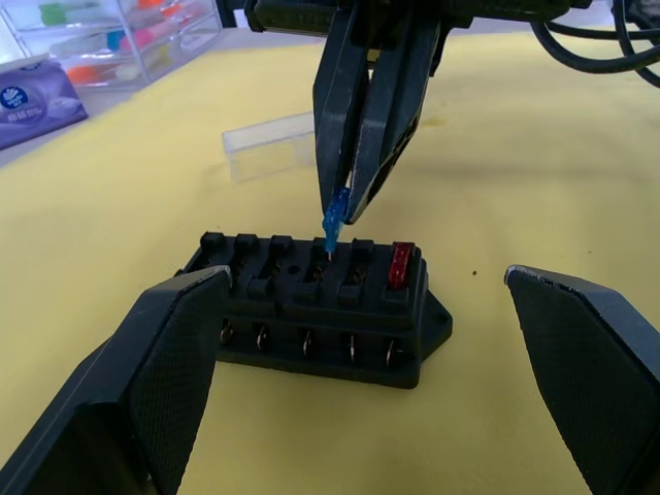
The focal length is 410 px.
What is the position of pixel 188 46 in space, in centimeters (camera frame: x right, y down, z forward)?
(-21.7, -30.7, 61.7)

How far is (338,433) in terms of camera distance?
0.13 metres

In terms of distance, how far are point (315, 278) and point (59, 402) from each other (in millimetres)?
97

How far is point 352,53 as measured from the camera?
0.12 metres

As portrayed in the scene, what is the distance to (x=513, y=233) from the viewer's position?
0.617 feet

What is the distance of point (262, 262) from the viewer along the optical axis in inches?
5.94

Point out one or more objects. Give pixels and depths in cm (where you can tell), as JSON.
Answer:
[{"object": "clear cover", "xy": [265, 143]}, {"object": "red fuse", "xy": [400, 265], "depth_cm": 13.4}]

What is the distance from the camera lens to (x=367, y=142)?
0.379 feet

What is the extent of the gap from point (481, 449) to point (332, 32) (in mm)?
136

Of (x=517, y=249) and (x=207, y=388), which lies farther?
(x=517, y=249)

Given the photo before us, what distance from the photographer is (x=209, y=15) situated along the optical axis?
2.204 feet

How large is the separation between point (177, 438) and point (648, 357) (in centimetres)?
7.7

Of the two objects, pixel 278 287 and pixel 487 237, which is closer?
pixel 278 287

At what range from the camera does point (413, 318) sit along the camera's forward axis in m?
0.13

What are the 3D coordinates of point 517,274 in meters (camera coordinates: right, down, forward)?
(0.045, 0.007, 0.097)

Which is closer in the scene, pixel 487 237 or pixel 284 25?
pixel 284 25

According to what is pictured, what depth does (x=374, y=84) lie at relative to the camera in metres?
0.12

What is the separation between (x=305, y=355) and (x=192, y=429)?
6.7 cm
